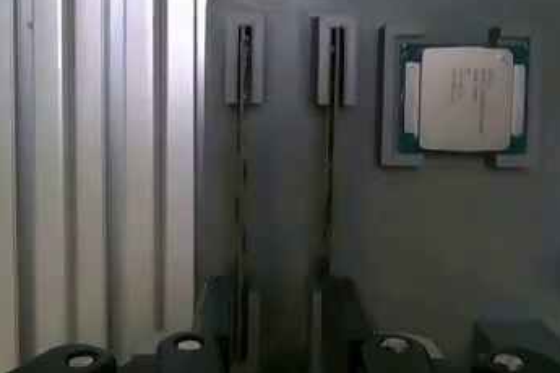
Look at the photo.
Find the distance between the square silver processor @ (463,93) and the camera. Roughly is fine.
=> Its depth is about 26 cm.
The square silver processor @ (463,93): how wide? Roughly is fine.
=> The square silver processor @ (463,93): about 5 cm.
